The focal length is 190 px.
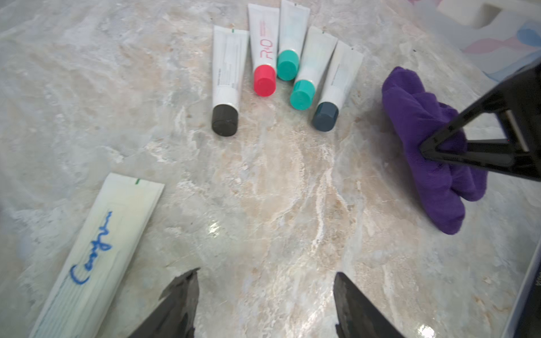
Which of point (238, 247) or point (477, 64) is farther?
point (477, 64)

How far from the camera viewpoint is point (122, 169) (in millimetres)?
178

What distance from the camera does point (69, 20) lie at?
0.219m

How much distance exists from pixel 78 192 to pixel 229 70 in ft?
0.609

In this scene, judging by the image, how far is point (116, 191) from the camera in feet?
0.554

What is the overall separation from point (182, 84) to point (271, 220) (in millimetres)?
177

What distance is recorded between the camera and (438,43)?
1.210ft

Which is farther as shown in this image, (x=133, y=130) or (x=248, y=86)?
(x=248, y=86)

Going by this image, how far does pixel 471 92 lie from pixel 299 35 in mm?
327

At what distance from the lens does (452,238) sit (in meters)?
0.236

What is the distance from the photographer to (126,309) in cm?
14.7

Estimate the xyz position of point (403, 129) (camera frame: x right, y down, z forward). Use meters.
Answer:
(0.143, -0.040, 0.207)

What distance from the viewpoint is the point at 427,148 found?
18.8 centimetres

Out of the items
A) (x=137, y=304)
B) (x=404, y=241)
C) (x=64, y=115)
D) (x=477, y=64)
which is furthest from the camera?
(x=477, y=64)

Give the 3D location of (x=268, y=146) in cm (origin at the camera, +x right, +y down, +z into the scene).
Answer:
(-0.2, -2.4, 21.9)

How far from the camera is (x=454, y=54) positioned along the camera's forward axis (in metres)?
0.369

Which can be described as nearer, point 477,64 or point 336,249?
point 336,249

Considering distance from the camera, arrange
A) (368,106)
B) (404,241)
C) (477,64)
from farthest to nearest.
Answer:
(477,64)
(368,106)
(404,241)

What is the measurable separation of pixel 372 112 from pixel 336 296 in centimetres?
24.6

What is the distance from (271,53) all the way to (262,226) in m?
0.204

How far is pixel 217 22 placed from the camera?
0.873 ft

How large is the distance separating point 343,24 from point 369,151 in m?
0.221

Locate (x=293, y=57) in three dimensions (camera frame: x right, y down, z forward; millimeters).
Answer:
(29, -132, 242)
